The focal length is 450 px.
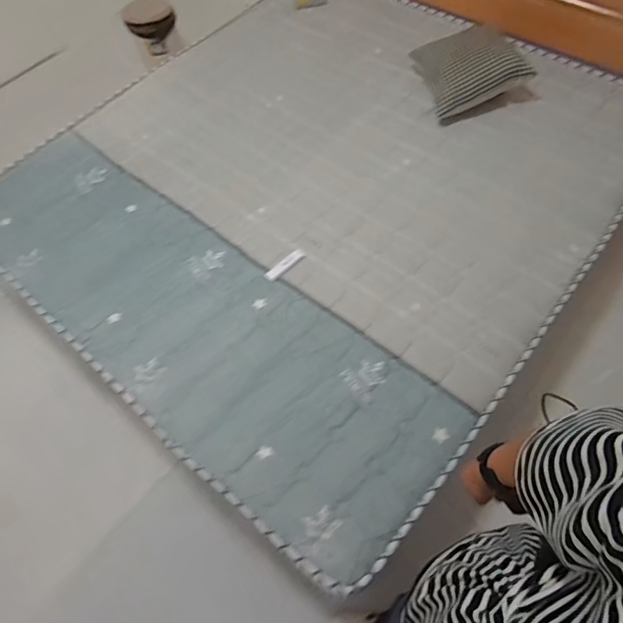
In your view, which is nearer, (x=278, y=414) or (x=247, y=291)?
(x=278, y=414)

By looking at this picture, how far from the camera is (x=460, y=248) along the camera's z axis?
1.343m

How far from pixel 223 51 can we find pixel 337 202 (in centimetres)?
95.6

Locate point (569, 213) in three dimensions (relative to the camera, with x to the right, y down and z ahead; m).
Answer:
(0.799, -0.303, 1.375)

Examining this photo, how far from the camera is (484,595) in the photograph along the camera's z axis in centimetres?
45.9

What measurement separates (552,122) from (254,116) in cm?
106.2

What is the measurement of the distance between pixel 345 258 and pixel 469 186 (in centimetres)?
48.8

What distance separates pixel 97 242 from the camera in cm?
137.7

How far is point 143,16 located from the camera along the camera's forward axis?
2124 mm

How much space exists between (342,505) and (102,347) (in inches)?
29.05

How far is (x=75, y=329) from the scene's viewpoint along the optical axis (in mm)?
1225

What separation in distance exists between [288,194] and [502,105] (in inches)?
34.65

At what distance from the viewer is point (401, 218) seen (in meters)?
1.392

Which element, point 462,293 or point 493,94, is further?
point 493,94

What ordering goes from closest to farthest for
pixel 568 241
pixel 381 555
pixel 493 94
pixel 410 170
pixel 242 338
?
pixel 381 555 < pixel 242 338 < pixel 568 241 < pixel 410 170 < pixel 493 94

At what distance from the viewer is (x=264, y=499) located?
991 millimetres

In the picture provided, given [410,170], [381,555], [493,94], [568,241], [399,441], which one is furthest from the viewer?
[493,94]

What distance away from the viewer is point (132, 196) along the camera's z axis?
1469mm

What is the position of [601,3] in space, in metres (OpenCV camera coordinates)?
(1.014, -1.077, 1.549)

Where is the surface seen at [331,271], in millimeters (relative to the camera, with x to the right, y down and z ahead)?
(59, -116, 1300)

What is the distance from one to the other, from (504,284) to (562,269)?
0.188 meters

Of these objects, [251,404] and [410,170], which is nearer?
[251,404]

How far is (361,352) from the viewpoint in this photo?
1173 mm
